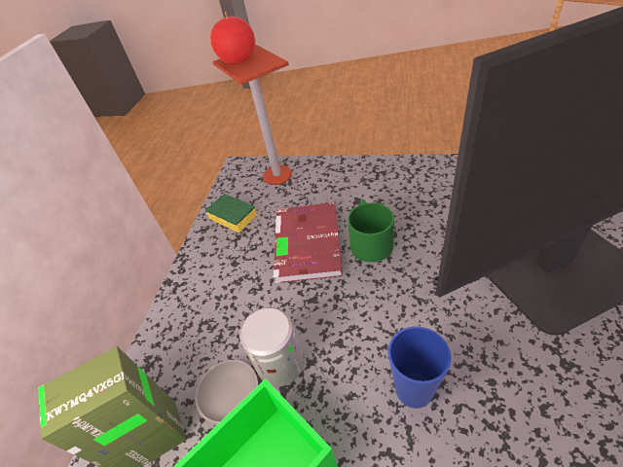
**Question:** Straight-line distance, the monitor at pixel (542, 175) to the cup at pixel (418, 363)?
**Answer:** In the real scene, the monitor at pixel (542, 175) and the cup at pixel (418, 363) are separated by 29.6 centimeters, point to point.

**Question:** nearer the camera? the cup at pixel (418, 363) or the monitor at pixel (542, 175)
**Answer:** Of the two, the cup at pixel (418, 363) and the monitor at pixel (542, 175), the one nearest the camera is the monitor.

**Question:** Please give distance of the can at pixel (272, 345) from the book at pixel (307, 243).
**Answer:** A straight line from the can at pixel (272, 345) to the book at pixel (307, 243) would be 27.7 centimeters long.

**Question:** How far apart, point to point, are the spot at pixel (15, 375) and the spot at pixel (493, 278)?
**Answer:** The real-world distance between the spot at pixel (15, 375) and the spot at pixel (493, 278) is approximately 98.1 centimeters.

